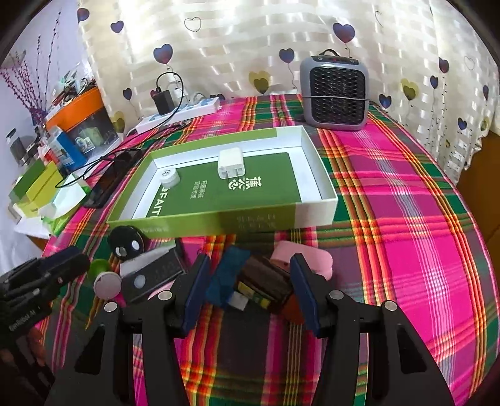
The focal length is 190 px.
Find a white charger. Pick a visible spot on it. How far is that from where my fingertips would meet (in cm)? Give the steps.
Where the fingertips would meet: at (250, 262), depth: about 12.9 cm
White charger: at (230, 162), depth: about 22.9 cm
Ahead = object depth - fingertip depth = 22.9 - 12.9 = 10.0 cm
Right of the fingertips: about -2.3 cm
Down from the fingertips: about -9.3 cm
Distance = sqrt(ahead^2 + right^2 + down^2) = sqrt(10.0^2 + (-2.3)^2 + (-9.3)^2) = 13.8 cm
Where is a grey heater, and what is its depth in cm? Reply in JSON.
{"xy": [334, 93], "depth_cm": 24.1}
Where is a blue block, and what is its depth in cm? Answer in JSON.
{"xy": [227, 275], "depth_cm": 14.2}
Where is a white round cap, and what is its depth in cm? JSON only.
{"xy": [168, 177], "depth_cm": 23.7}
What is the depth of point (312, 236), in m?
0.167
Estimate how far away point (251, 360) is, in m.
0.105
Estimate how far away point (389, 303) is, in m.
0.061
